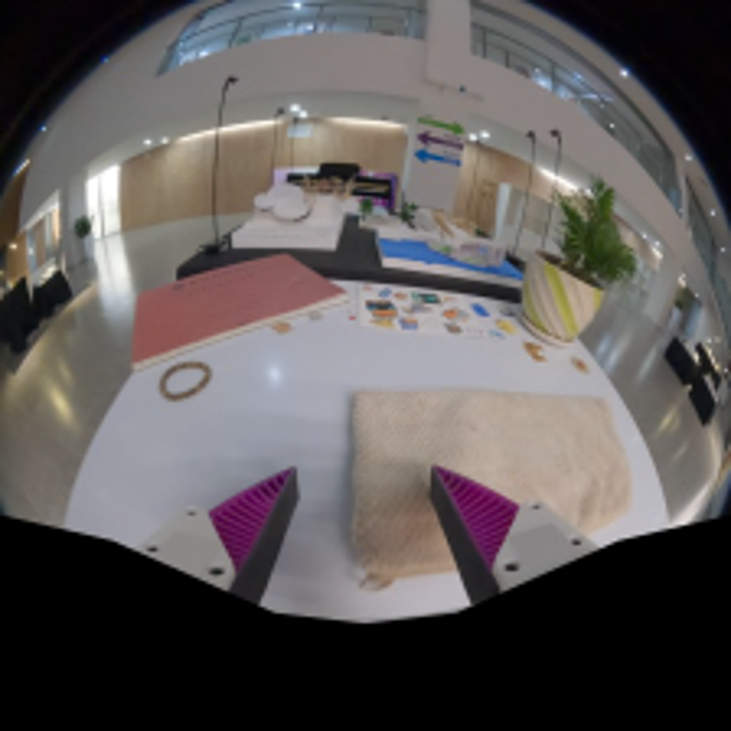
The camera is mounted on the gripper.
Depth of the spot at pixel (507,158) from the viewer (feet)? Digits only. 13.2
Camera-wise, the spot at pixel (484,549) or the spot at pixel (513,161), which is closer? spot at pixel (484,549)
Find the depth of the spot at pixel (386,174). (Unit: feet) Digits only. 14.6
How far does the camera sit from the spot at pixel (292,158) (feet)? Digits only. 13.5
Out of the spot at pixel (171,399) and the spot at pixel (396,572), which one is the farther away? spot at pixel (171,399)
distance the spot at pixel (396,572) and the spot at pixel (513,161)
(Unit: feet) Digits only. 21.3
